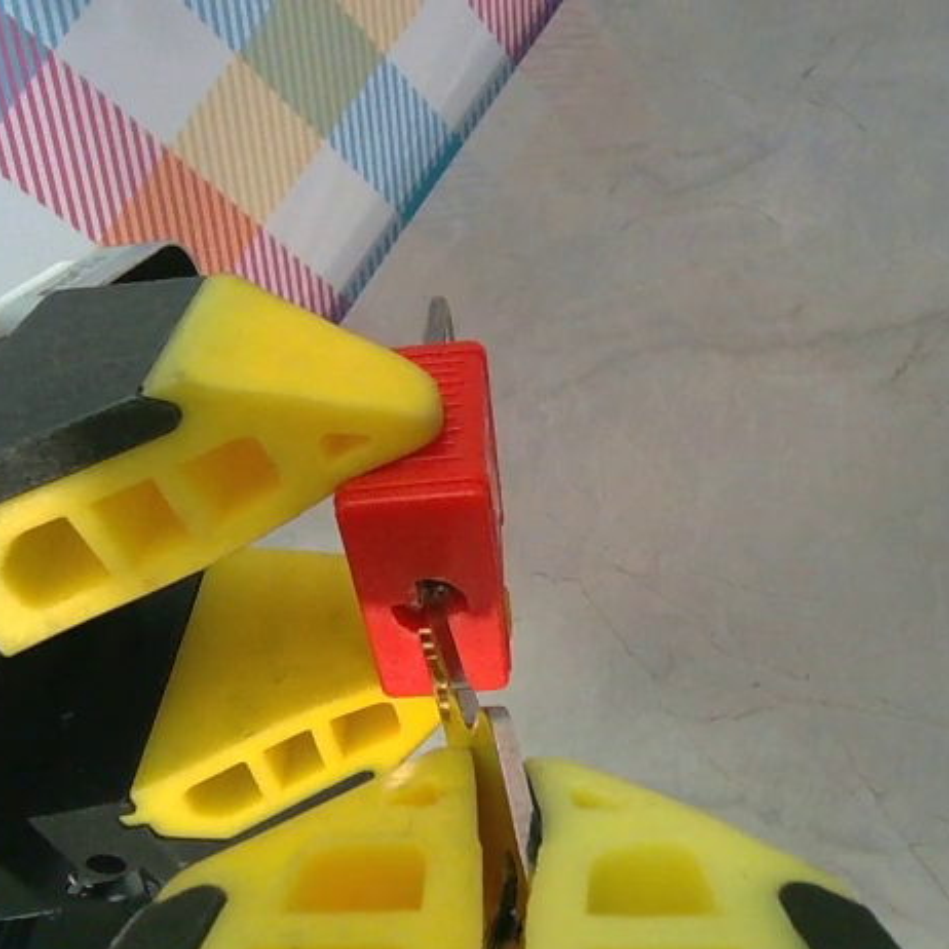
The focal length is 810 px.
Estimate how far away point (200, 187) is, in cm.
60.9
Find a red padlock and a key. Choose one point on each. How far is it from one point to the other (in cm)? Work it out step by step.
Red padlock: at (436, 494), depth ≈ 10.3 cm
Key: at (440, 662), depth ≈ 11.1 cm
Gap across the image ≈ 2.3 cm
Depth gap = 11.1 − 10.3 = 0.8 cm
Total distance = √(gap across the image² + depth gap²) = √(2.3² + 0.8²) = 2.4 cm
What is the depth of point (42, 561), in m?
0.099
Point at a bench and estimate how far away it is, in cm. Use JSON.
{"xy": [867, 411], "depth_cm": 28.3}
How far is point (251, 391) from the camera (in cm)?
9.6
